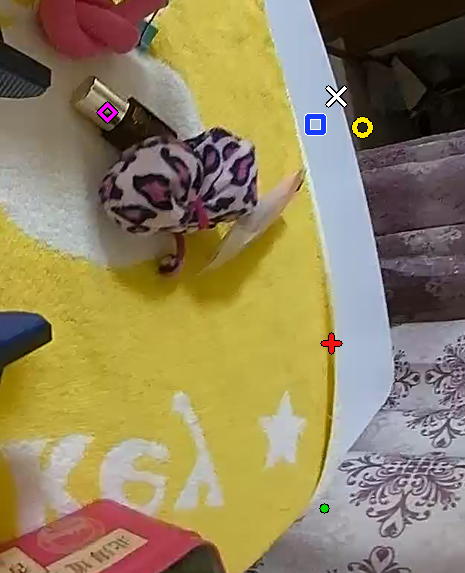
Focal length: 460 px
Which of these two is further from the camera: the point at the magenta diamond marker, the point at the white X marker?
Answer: point at the white X marker
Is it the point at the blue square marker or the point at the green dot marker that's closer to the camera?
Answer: point at the green dot marker
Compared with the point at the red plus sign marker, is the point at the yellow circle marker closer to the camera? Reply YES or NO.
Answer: NO.
